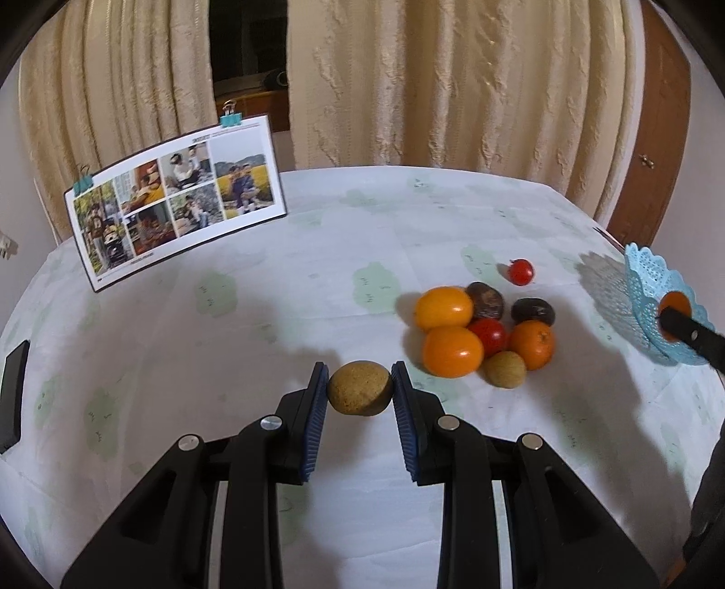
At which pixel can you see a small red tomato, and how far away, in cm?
(521, 271), 25.1 cm

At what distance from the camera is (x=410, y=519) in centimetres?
11.5

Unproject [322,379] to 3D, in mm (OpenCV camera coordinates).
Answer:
(-16, 34, 107)

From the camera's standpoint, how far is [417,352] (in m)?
0.200

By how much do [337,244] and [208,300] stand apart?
0.148 metres

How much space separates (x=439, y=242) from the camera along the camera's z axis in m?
0.309

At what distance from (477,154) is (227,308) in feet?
2.293

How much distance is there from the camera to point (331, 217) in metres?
0.345

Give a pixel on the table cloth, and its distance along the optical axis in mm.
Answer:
(271, 294), 241 mm

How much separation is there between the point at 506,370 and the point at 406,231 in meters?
0.208

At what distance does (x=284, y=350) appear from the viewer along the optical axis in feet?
0.650

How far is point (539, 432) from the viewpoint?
147 mm

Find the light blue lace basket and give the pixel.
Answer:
(643, 289)

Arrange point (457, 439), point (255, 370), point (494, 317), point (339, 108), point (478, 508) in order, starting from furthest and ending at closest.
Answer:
point (339, 108) > point (494, 317) > point (255, 370) > point (457, 439) > point (478, 508)

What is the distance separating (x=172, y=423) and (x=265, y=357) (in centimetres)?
8.8

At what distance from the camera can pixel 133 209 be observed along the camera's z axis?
23.9 cm

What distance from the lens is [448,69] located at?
1.427ft

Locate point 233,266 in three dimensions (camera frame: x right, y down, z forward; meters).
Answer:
(-0.136, -0.030, 0.272)

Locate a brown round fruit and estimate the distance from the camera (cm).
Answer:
[360,386], 10.4 cm

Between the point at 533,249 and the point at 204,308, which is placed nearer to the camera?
the point at 204,308

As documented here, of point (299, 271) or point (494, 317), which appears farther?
point (299, 271)
